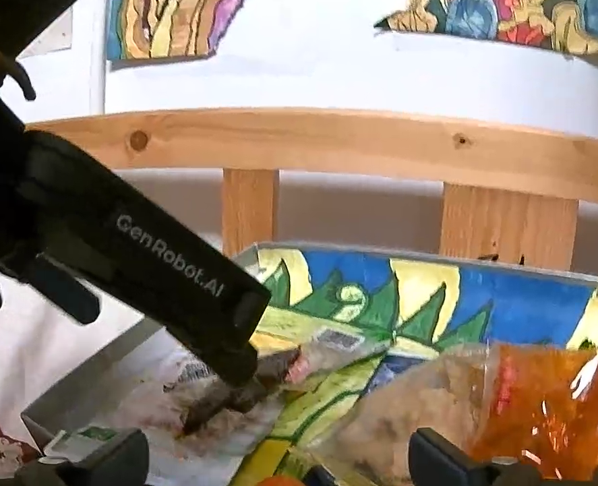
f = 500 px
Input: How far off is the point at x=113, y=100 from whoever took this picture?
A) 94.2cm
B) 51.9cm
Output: B) 51.9cm
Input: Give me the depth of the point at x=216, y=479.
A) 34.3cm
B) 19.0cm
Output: B) 19.0cm
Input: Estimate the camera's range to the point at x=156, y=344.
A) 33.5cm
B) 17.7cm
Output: A) 33.5cm
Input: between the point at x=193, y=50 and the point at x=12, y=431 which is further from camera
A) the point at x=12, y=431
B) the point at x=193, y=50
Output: B) the point at x=193, y=50
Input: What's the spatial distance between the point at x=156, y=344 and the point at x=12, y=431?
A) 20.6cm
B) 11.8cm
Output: B) 11.8cm
